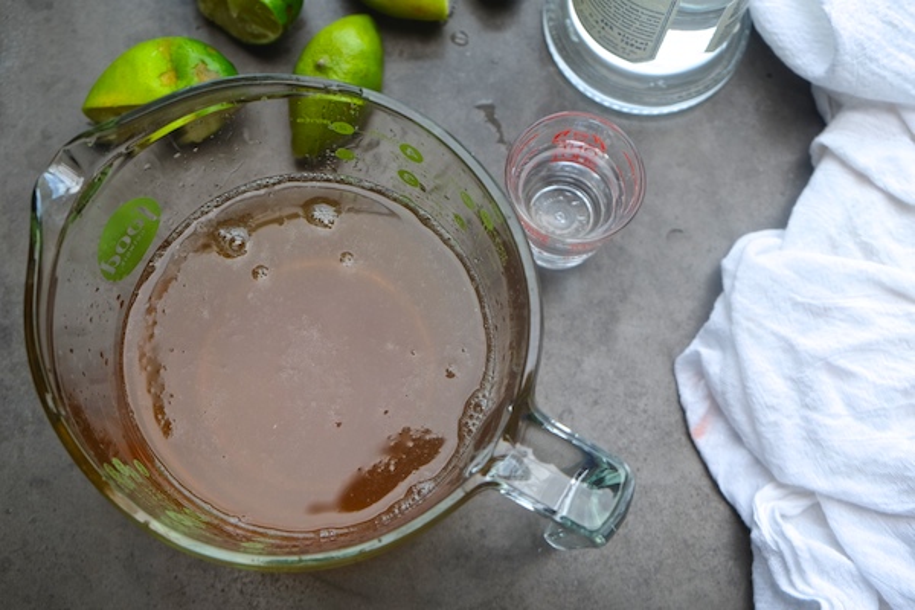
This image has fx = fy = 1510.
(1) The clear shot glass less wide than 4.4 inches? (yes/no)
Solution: yes
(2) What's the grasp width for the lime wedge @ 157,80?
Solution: 1.6 inches
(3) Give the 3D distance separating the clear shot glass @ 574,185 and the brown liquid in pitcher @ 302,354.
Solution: 6.4 inches
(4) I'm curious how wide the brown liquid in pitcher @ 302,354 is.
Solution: 4.9 inches
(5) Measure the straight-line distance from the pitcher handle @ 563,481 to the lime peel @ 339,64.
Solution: 7.6 inches
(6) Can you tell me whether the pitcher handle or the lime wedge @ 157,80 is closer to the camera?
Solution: the pitcher handle
